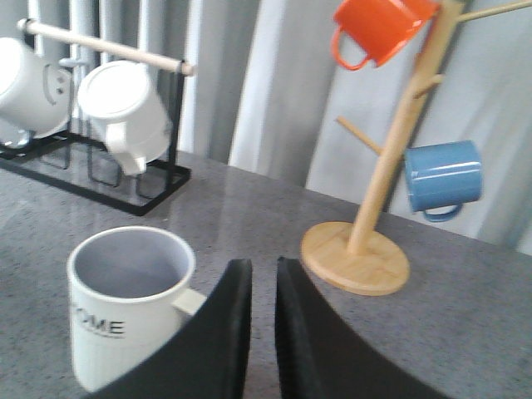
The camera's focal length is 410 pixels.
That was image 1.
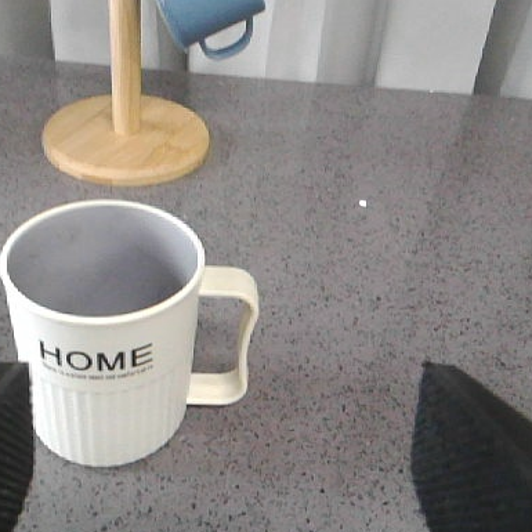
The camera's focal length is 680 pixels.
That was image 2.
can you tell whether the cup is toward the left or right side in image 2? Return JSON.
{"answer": "left"}
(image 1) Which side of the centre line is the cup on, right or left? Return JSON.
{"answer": "right"}
